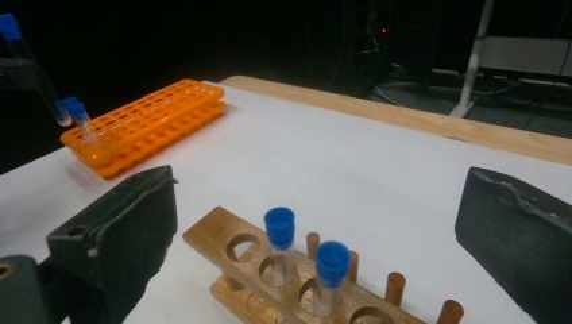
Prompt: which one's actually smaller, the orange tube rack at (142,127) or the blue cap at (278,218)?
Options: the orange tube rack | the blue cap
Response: the blue cap

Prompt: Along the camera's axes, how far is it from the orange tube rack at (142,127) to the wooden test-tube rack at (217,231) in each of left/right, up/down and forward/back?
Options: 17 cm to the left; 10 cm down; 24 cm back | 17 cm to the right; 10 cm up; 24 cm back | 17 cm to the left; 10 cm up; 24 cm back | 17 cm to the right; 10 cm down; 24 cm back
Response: 17 cm to the right; 10 cm down; 24 cm back

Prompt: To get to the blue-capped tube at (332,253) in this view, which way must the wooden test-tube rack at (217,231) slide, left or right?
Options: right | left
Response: right

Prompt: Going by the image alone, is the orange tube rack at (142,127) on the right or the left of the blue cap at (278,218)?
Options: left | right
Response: left

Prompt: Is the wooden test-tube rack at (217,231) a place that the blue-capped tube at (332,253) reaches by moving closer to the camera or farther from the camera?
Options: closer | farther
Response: farther

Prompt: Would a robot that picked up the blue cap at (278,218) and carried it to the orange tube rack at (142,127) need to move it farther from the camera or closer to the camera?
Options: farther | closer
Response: farther

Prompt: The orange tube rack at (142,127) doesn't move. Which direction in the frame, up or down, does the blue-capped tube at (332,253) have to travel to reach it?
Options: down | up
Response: up

